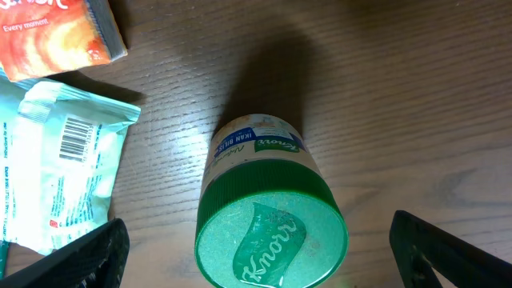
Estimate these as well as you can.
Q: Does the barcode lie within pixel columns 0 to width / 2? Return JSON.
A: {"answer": "yes"}
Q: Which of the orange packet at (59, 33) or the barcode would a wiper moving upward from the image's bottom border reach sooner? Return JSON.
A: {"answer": "the barcode"}
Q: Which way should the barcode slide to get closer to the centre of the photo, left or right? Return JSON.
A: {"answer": "right"}
